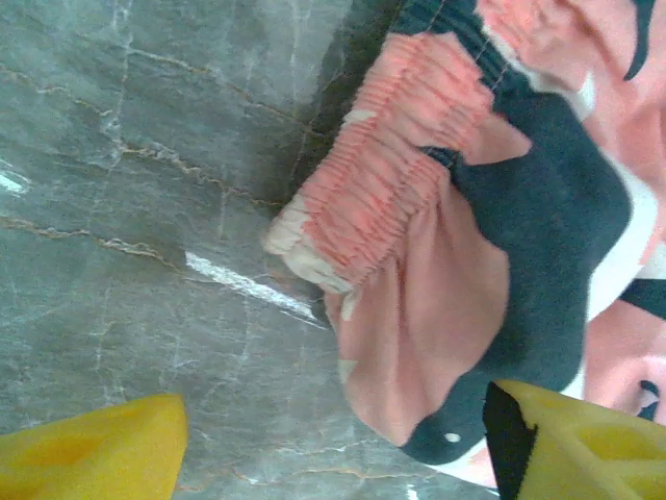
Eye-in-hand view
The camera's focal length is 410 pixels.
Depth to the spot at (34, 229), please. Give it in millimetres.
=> 99 mm.
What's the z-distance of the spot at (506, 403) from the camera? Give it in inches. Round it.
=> Close to 3 in.
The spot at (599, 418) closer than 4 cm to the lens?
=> no
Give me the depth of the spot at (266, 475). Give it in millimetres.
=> Somewhere near 175 mm.
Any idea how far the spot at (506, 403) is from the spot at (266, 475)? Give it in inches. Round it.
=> Best guess: 5 in.
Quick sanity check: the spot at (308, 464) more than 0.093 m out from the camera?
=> yes
